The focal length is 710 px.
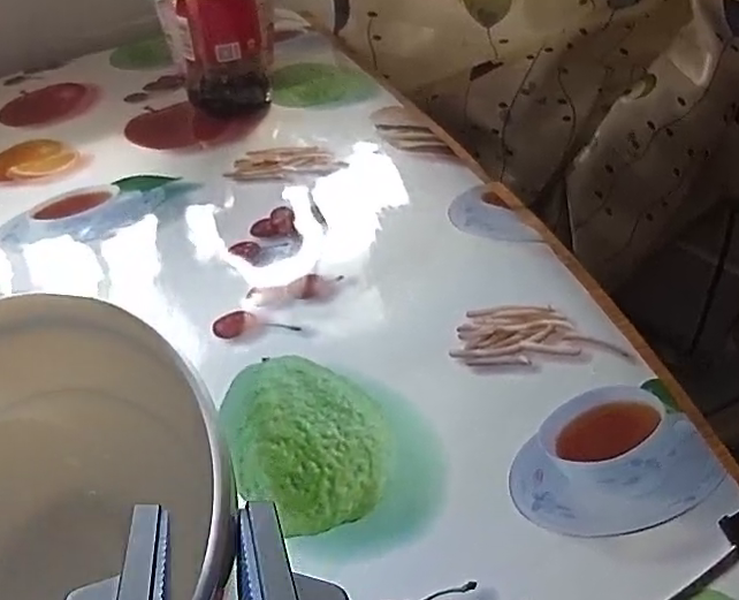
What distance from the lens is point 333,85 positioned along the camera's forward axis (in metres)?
0.540

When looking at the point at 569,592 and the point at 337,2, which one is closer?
the point at 569,592

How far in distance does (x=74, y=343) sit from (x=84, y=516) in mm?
41

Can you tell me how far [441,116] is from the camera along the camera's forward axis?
2.135 feet

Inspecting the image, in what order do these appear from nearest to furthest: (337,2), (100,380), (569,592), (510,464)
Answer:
(100,380) < (569,592) < (510,464) < (337,2)

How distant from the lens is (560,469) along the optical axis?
0.875ft

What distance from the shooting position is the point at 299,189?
420 mm

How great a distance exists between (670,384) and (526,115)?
0.349 meters

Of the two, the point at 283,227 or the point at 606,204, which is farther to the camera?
the point at 606,204

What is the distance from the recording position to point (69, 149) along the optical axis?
48.3cm

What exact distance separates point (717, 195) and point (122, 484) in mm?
736

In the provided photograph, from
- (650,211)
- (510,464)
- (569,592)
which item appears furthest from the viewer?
(650,211)

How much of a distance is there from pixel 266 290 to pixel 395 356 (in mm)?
78

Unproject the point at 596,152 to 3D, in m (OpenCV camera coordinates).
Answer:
(0.200, -0.125, 0.580)

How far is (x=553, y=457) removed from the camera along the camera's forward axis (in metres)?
0.271

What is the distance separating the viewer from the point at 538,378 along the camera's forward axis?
302 mm

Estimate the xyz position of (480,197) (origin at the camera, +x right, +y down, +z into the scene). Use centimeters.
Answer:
(6.6, -5.9, 40.5)

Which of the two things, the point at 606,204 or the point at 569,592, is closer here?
the point at 569,592

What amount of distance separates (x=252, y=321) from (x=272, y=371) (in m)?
0.034

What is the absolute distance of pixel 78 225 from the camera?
15.80 inches

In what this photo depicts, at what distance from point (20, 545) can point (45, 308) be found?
59mm

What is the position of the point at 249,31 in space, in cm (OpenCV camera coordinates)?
(-7.8, -19.2, 47.6)

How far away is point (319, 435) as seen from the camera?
28.1 centimetres
